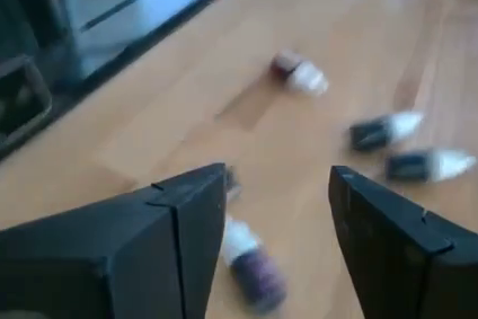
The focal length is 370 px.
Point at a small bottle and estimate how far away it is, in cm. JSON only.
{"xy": [380, 132], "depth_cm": 22.8}
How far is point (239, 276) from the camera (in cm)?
16.8
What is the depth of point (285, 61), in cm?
28.5
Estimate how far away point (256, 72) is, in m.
0.304
